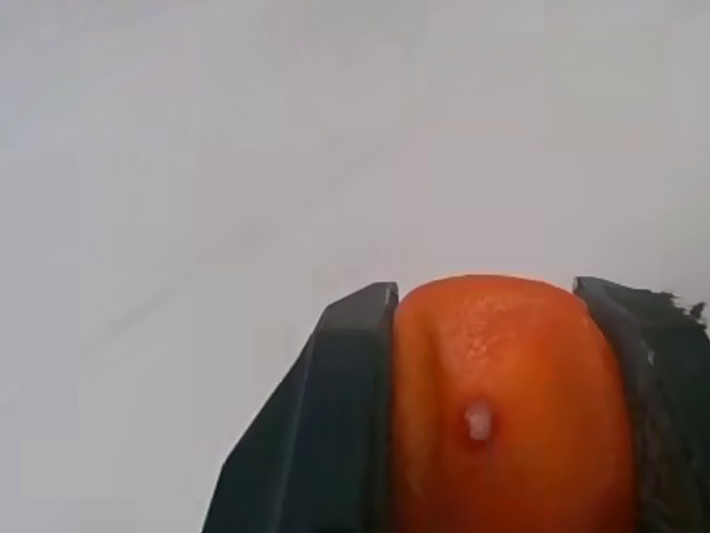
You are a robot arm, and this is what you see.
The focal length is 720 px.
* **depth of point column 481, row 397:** 7.5 cm
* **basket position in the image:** No basket in this image
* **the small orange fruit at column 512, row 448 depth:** 7.1 cm
